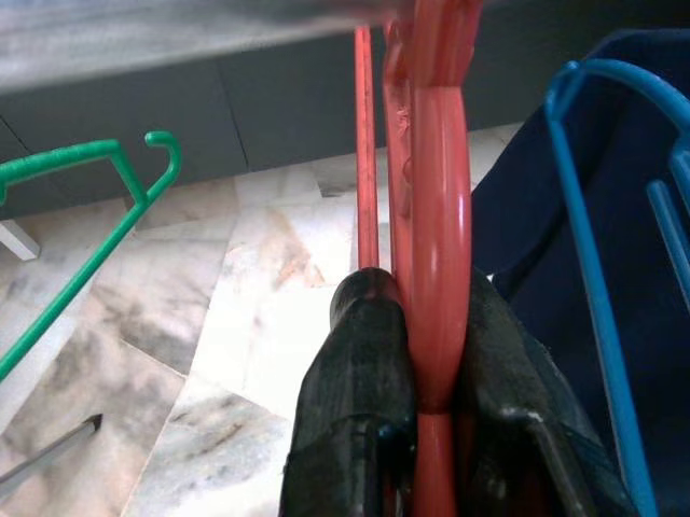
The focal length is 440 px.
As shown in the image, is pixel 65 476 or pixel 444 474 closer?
pixel 444 474

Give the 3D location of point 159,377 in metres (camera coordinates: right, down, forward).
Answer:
(-0.383, 0.246, 0.882)

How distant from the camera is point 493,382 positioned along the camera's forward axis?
5.8 cm

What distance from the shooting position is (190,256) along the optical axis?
1052 millimetres

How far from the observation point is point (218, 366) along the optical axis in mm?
887

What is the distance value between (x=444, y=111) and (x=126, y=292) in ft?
3.553

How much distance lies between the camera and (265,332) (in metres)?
0.924

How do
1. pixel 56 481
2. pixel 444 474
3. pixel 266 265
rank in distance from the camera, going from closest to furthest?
pixel 444 474
pixel 56 481
pixel 266 265

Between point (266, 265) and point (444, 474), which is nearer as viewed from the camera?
point (444, 474)

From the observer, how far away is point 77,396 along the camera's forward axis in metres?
0.871

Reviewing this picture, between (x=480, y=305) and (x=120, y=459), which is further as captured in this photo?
(x=120, y=459)

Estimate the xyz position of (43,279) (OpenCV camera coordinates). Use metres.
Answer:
(-0.733, 0.054, 1.041)

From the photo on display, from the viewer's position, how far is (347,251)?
103.3cm

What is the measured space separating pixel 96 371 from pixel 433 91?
1.026 m

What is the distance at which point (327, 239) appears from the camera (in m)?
1.057

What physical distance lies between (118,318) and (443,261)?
1.056 meters

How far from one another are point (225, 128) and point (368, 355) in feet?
2.654

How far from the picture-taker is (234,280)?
100.5 cm

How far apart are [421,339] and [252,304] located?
0.933m

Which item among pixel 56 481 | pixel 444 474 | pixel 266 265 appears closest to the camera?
pixel 444 474

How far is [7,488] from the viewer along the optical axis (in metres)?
0.646

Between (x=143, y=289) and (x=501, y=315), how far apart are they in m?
1.064

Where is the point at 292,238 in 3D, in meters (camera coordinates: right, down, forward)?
(-0.132, -0.045, 1.066)
